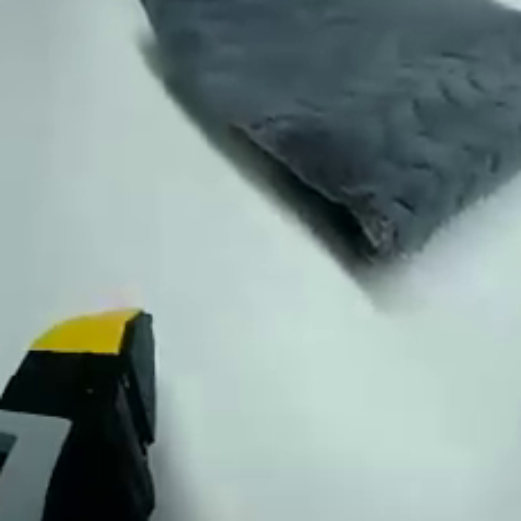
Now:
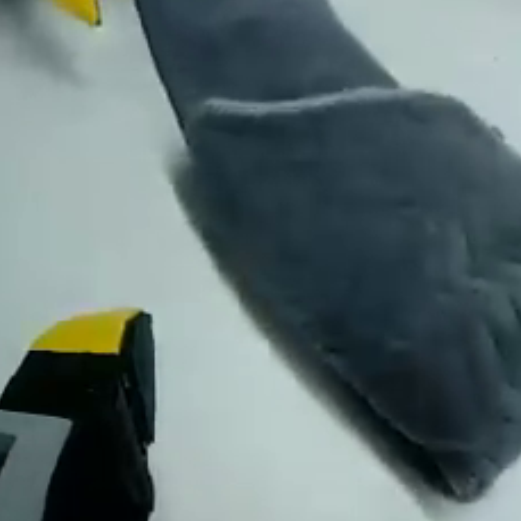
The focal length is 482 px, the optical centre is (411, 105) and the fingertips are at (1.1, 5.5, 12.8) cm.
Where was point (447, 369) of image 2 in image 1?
[359, 130]
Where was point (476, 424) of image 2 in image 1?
[385, 170]
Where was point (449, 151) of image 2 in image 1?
out of view
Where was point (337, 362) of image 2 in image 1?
[257, 135]
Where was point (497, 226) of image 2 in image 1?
[431, 32]
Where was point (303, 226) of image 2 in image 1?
[241, 47]
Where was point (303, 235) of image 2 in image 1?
[247, 58]
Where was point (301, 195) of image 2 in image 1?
[240, 27]
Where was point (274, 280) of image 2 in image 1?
[219, 92]
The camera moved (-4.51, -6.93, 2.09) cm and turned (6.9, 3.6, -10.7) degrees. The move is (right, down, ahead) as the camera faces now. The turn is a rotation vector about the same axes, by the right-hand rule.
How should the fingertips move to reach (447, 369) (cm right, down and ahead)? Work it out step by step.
Match in image 1: (359, 130)
Lens distortion: too large to triangulate
Depth: about 15.3 cm
Right of the camera: about 1.3 cm
Down from the camera: about 9.4 cm
From the fingertips = (right, down, depth) - fingertips = (1.3, 9.4, 15.3) - (1.1, 5.5, 12.8) = (0.2, 3.9, 2.5) cm
Between the fingers? no
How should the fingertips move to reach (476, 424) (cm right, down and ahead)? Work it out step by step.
Match in image 1: (385, 170)
Lens distortion: too large to triangulate
Depth: about 13.9 cm
Right of the camera: about 2.3 cm
Down from the camera: about 11.0 cm
From the fingertips = (right, down, depth) - fingertips = (2.3, 11.0, 13.9) - (1.1, 5.5, 12.8) = (1.2, 5.5, 1.1) cm
Between the fingers? no
